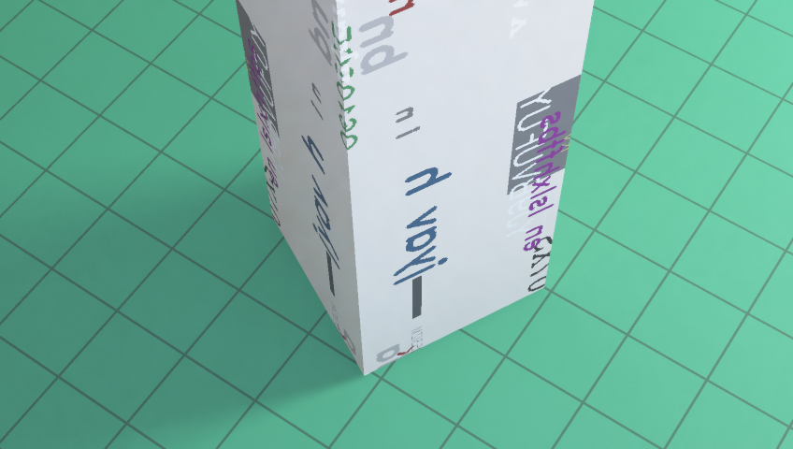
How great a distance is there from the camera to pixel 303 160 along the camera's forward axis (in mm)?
367

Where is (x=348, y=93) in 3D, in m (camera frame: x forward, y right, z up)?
(0.298, -0.011, 0.030)

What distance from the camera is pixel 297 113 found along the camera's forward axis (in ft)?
1.144

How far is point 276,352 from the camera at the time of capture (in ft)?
1.405

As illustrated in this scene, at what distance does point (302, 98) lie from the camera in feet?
1.103

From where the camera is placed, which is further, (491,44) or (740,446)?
(740,446)

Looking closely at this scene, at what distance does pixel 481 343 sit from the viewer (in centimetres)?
42.9

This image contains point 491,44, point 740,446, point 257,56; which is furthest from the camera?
point 740,446

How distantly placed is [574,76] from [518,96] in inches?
0.67

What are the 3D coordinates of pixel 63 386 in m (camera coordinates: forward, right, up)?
(0.423, -0.106, -0.052)

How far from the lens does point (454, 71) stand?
1.024ft

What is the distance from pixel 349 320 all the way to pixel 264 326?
0.131ft

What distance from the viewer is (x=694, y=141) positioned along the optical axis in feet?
1.542

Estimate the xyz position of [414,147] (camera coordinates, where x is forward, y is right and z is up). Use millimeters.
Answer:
(330, 5, 19)

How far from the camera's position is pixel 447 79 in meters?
0.313

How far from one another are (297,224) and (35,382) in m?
0.099

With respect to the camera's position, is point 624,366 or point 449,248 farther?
point 624,366

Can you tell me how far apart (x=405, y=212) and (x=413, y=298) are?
5.0cm

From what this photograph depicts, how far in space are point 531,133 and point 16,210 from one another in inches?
7.81

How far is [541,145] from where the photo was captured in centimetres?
36.2

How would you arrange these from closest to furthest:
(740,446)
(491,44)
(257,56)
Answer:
(491,44)
(257,56)
(740,446)

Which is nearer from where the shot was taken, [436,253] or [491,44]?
[491,44]

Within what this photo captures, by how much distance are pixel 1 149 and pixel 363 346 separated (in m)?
0.160
